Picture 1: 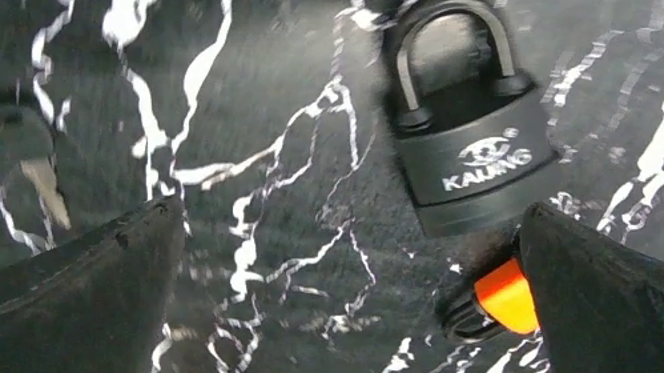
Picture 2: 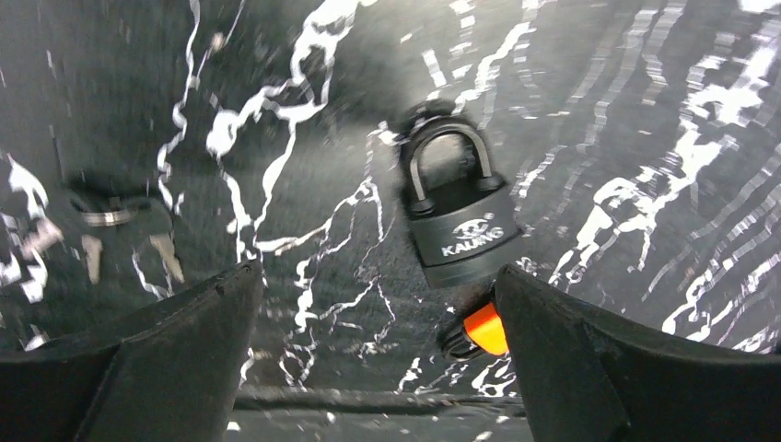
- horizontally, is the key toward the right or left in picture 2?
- Left.
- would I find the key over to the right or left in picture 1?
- Left.
